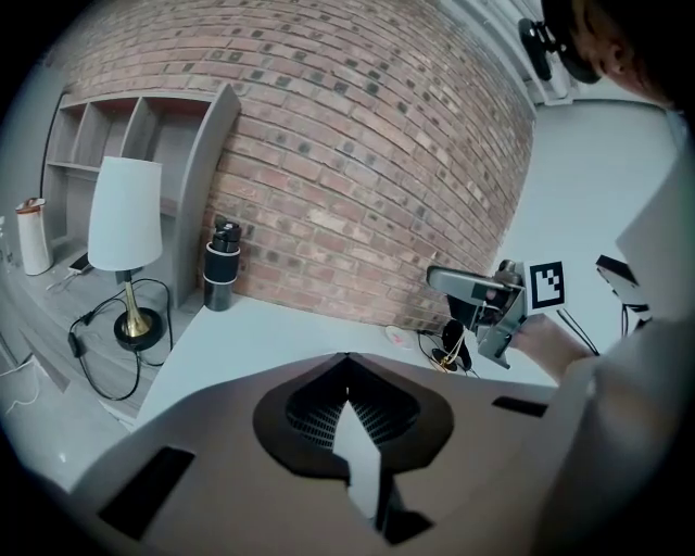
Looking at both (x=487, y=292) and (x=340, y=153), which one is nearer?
(x=487, y=292)

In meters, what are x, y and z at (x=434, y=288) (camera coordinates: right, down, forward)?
(0.118, 0.018, 0.201)

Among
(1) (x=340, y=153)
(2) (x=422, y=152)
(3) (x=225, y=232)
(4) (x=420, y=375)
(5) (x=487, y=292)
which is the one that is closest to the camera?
(4) (x=420, y=375)

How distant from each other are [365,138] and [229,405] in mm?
614

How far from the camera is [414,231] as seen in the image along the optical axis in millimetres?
596

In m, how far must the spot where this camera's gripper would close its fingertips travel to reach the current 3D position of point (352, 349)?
0.47

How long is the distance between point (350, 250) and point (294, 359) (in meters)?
0.39

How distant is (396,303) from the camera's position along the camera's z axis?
0.72 m

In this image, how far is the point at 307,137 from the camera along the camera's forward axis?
15.16 inches

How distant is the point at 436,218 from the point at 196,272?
0.91 m

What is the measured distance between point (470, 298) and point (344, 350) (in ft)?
1.43

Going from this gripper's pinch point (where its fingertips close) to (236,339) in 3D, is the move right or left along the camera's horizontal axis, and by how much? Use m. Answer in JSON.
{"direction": "left", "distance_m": 0.294}

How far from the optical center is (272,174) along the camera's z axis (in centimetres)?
40.6

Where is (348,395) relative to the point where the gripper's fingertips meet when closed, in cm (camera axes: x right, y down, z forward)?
(-0.6, 3.3, -0.9)

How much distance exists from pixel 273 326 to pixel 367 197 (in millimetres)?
510

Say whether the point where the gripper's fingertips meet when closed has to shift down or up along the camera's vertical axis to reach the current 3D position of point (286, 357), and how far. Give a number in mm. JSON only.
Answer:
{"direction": "down", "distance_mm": 167}

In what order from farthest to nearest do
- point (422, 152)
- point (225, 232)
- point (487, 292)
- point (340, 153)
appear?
point (422, 152), point (340, 153), point (225, 232), point (487, 292)

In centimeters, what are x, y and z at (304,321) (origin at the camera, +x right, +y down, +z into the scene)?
(-14.5, 16.8, 56.1)

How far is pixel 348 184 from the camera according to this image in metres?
0.47

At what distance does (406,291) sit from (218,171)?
824mm

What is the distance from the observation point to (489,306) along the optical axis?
0.549ft

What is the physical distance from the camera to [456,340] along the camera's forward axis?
713 millimetres

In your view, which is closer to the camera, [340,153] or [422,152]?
[340,153]

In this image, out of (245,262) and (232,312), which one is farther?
(245,262)

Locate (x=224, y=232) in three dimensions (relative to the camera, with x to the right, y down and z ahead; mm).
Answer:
(-293, -102, 338)

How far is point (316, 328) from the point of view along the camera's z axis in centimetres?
55.9

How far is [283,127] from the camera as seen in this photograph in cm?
35.6
